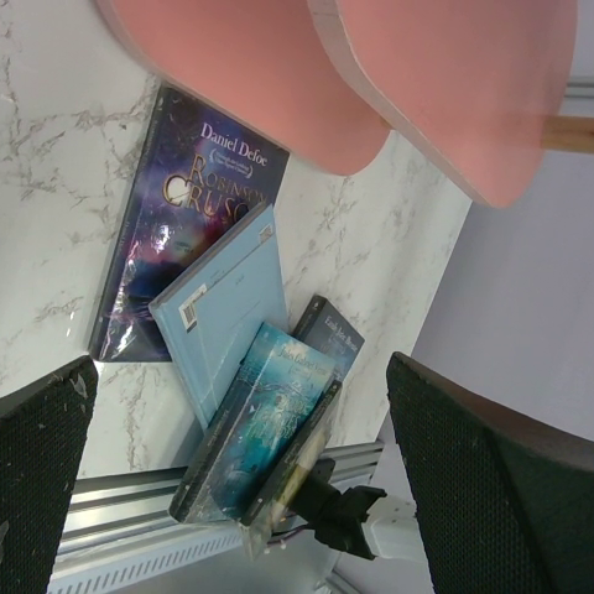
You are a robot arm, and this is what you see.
(1) what's the forward distance to the light blue paperback at (209, 314) from the fingertips along the tool axis
[centimetres] Return JSON.
Solution: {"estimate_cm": 17.8}
(2) Which side of the fingers is the light blue paperback at (209, 314) on, and how far over? [centimetres] Return JSON. Use signs: + is right.
Solution: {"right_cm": -2.8}
